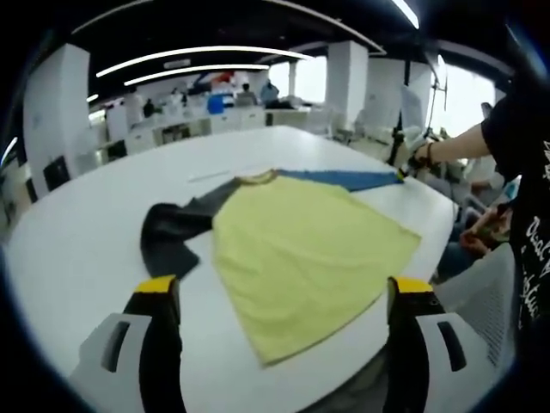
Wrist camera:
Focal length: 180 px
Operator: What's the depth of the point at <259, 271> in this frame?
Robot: approximately 0.257 m
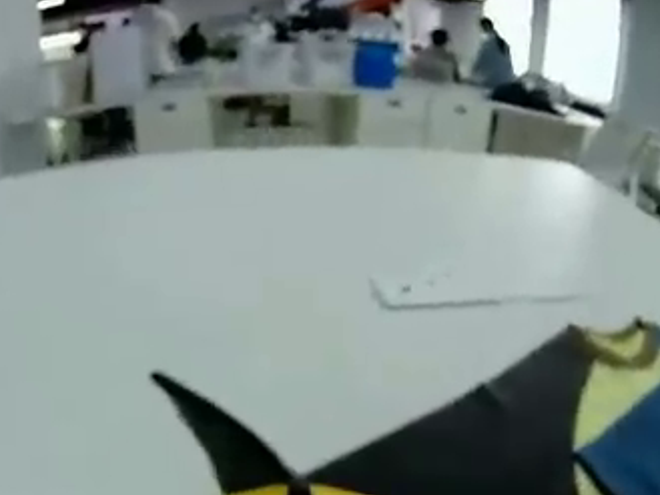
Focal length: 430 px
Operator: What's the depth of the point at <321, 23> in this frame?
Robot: approximately 5.520 m
